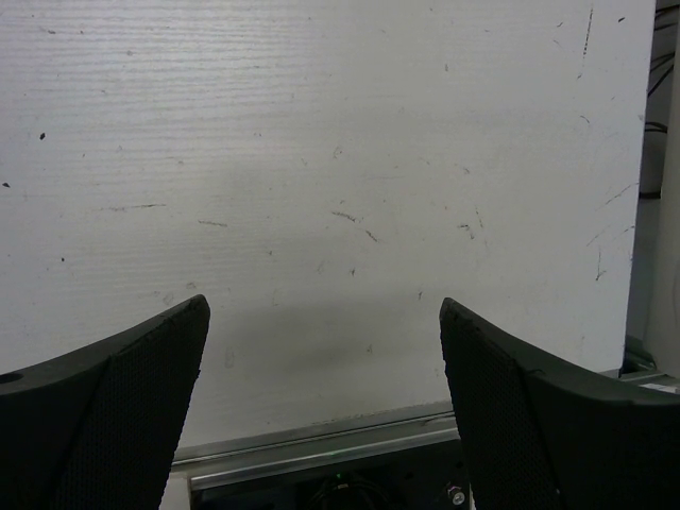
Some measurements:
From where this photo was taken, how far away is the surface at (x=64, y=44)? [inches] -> 8.3
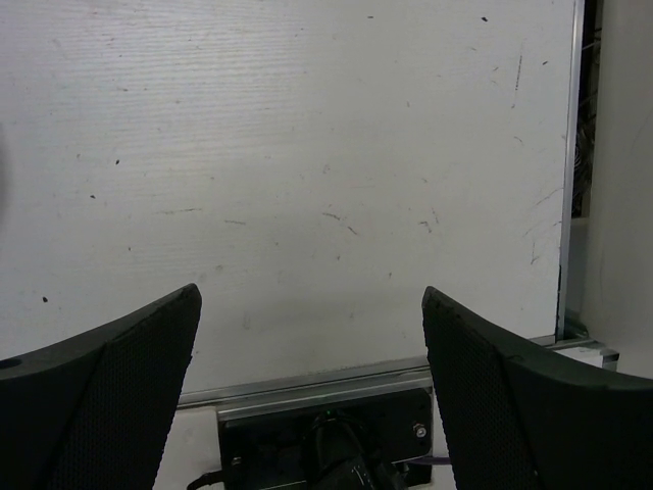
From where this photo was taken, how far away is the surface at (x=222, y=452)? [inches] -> 13.9
